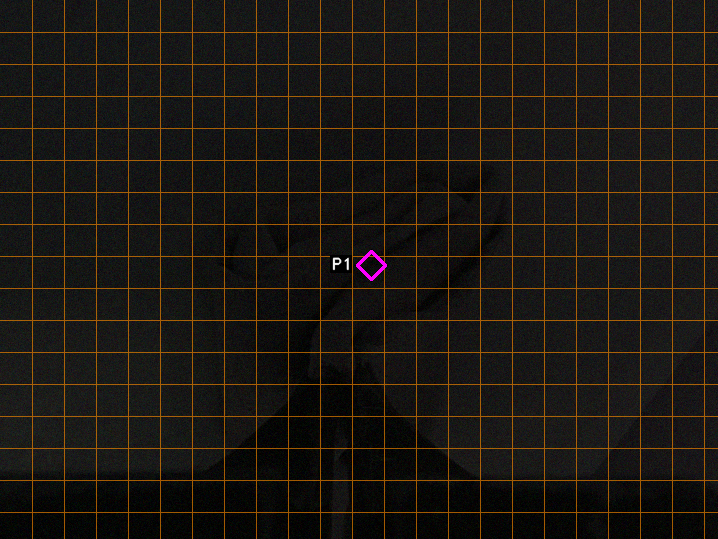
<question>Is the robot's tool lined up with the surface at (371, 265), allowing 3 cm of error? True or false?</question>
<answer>true</answer>
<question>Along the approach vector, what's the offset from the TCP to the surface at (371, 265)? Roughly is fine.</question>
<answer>2 cm</answer>
